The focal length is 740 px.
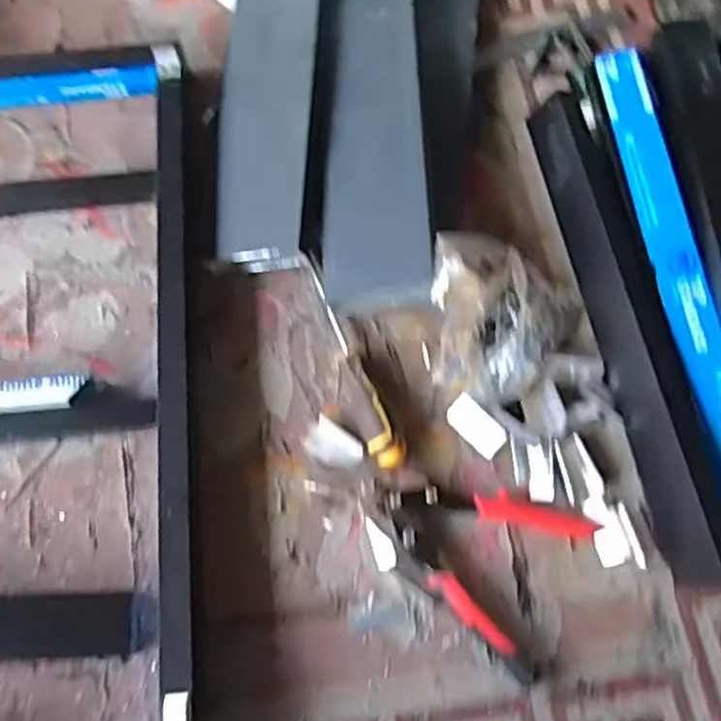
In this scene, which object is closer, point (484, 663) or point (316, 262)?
point (484, 663)

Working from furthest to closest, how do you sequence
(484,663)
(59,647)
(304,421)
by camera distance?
1. (59,647)
2. (304,421)
3. (484,663)

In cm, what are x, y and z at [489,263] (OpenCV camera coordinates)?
(12.0, -9.2, 68.8)

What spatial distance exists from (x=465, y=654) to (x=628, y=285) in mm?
337

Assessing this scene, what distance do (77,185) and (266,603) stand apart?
44.9 cm

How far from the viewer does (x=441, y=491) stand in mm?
637

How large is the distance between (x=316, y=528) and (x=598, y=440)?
0.256 metres

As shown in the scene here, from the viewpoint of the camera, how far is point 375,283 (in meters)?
0.647

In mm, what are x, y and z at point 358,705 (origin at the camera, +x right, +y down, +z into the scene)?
(-3, 269, 589)

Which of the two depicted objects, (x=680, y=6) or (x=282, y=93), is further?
(x=680, y=6)

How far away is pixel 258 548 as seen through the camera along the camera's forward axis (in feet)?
2.055

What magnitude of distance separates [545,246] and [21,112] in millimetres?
556

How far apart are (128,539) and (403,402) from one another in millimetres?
266

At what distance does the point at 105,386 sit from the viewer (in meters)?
0.669

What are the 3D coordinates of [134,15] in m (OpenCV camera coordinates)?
(-0.250, -0.382, 0.789)

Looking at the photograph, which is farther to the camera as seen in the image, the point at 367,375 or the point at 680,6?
the point at 680,6

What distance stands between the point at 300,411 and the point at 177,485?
0.429 ft

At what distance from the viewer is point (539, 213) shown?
712 mm

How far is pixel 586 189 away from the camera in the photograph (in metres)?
0.672

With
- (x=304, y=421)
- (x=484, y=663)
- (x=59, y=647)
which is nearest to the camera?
(x=484, y=663)

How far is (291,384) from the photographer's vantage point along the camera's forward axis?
67.1 centimetres

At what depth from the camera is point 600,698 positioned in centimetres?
59.1

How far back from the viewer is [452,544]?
24.71 inches
